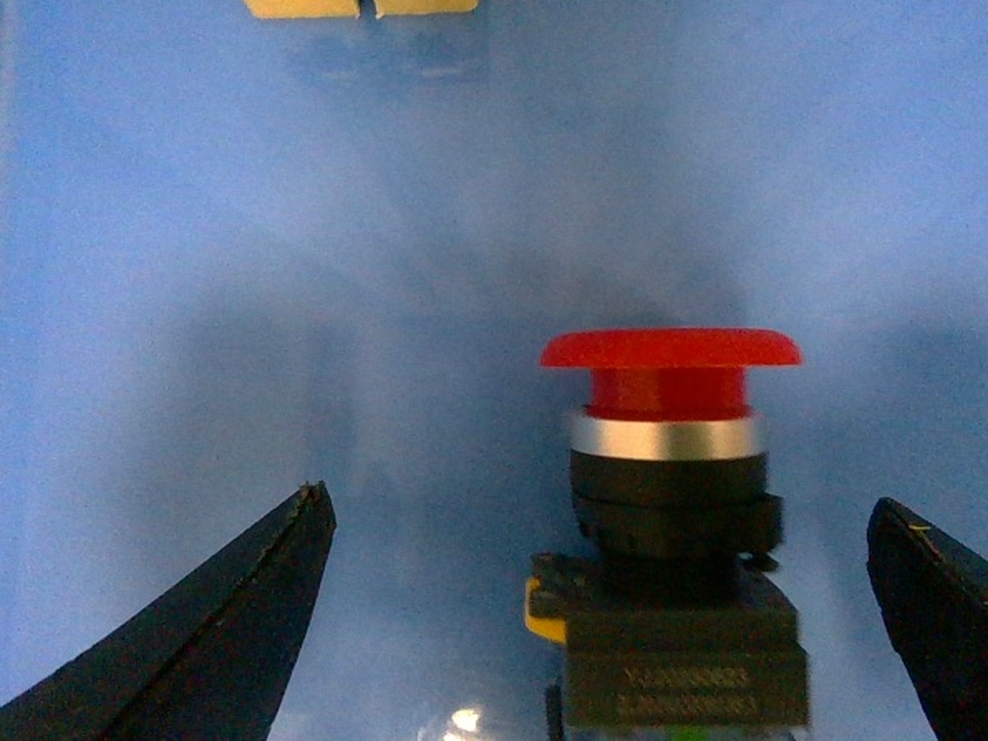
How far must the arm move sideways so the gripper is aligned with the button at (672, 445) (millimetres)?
About 11mm to the right.

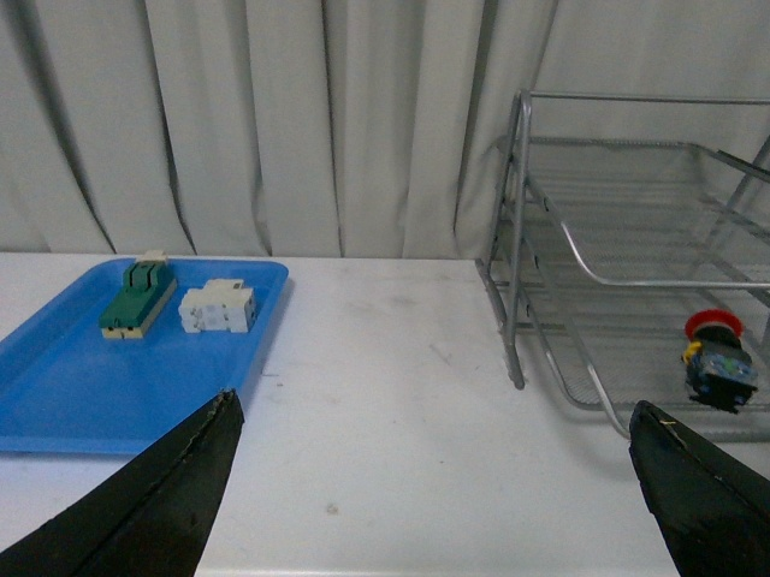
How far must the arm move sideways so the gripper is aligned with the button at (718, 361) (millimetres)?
About 267mm to the right.

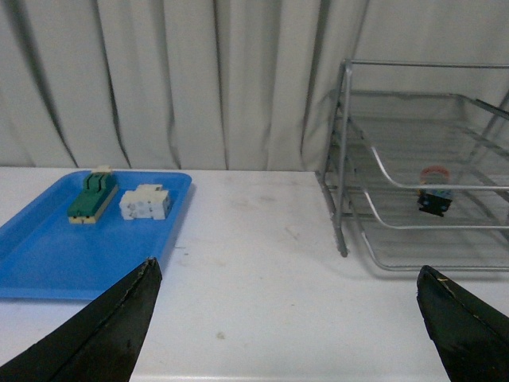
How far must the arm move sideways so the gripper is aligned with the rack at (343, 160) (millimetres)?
About 135mm to the right.

